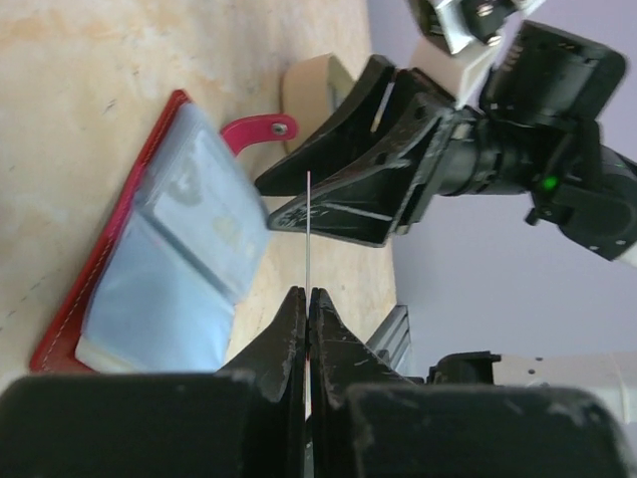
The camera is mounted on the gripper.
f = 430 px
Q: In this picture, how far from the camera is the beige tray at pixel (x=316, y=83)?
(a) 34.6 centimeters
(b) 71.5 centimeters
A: a
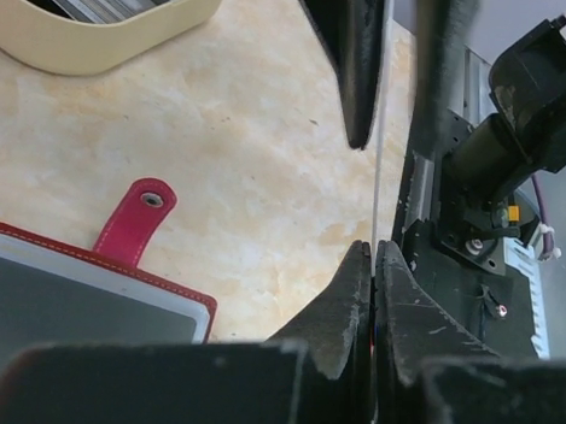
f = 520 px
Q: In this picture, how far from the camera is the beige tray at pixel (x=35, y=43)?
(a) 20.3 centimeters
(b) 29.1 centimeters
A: b
